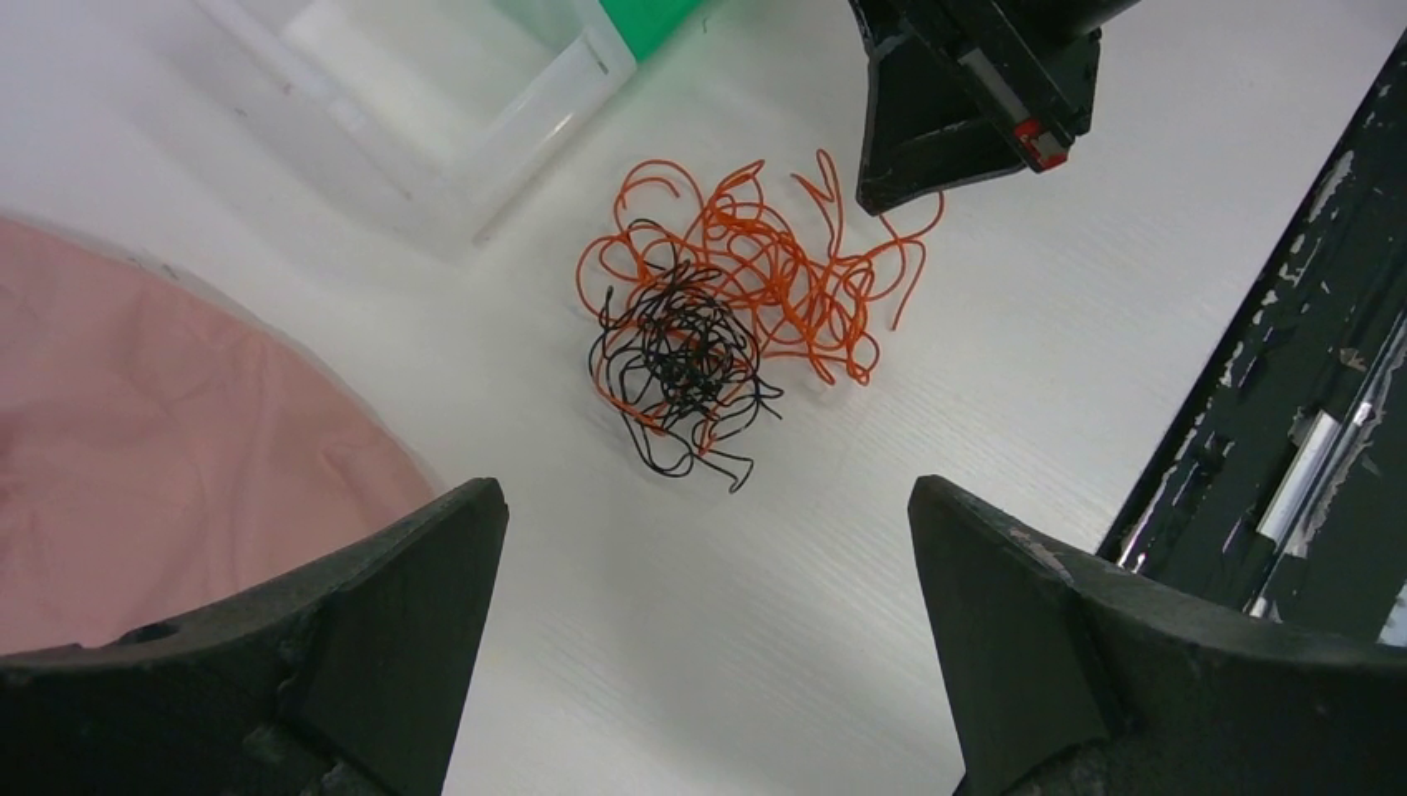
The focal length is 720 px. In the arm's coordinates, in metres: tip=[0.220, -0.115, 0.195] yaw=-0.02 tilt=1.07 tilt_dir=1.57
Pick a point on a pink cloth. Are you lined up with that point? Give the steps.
Pink cloth: pixel (198, 465)
Spot straight below the gripper: (724, 516)
Error right in the picture ≈ -0.238 m
Error up in the picture ≈ 0.023 m
Picture right, in the arm's axes = (cos(yaw), sin(yaw)) = (cos(-0.02), sin(-0.02)) = (1.000, -0.020)
Picture up, in the arm's axes = (-sin(yaw), cos(yaw)) = (0.020, 1.000)
Move = error right × picture right + error up × picture up = -0.238 × (1.000, -0.020) + 0.023 × (0.020, 1.000) = (-0.238, 0.028) m
New position = tip + move = (0.220, -0.115) + (-0.238, 0.028) = (-0.018, -0.087) m
Distance to move = √((-0.238)² + 0.028²) = 0.240 m
Lined up (within 0.02 m)? 0.240 ≥ 0.02, so no
